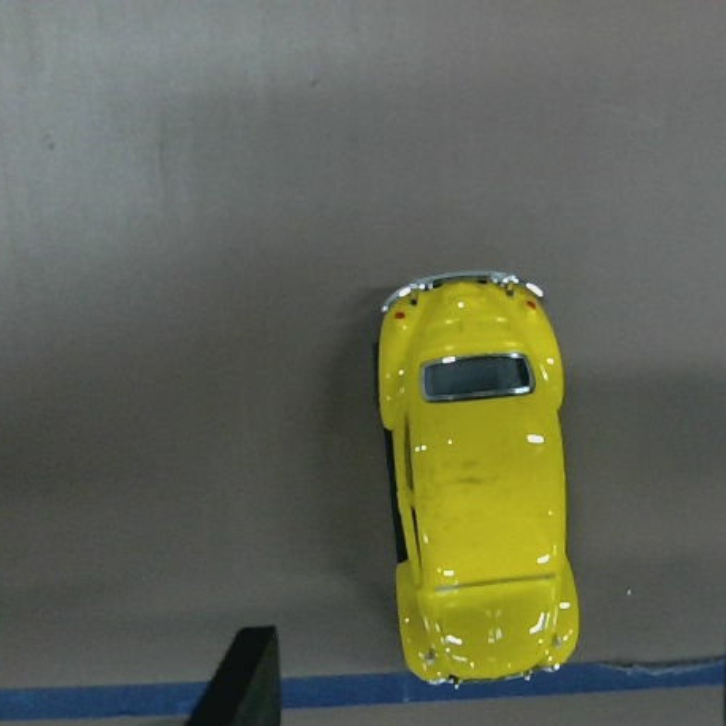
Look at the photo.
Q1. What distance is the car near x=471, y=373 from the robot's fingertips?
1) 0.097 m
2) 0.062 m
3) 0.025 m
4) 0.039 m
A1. 2) 0.062 m

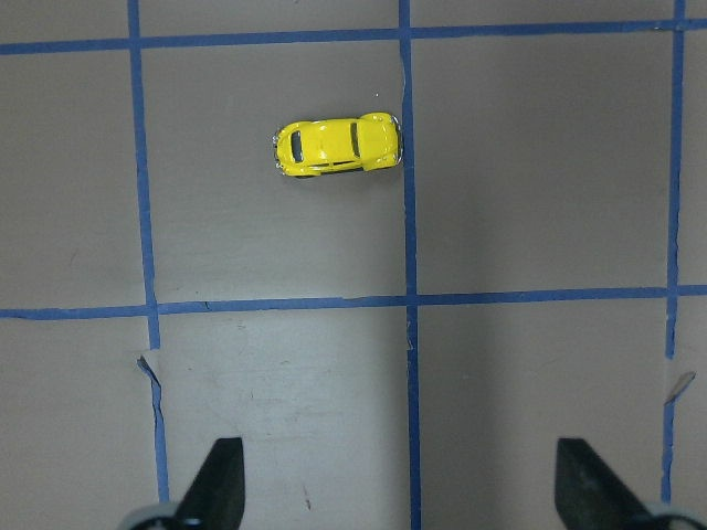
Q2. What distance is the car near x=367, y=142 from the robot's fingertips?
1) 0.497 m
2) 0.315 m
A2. 2) 0.315 m

